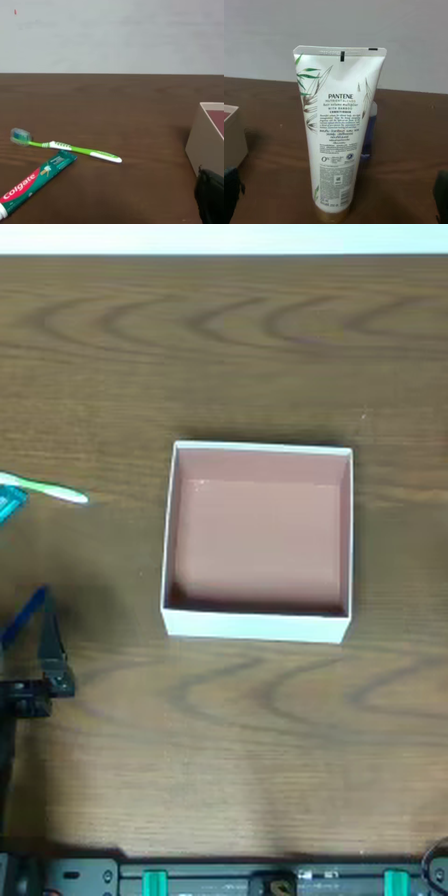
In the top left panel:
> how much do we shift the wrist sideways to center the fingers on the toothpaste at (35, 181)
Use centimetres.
Left 7.0 cm
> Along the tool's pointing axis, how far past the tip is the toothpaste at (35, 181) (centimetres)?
About 13.6 cm
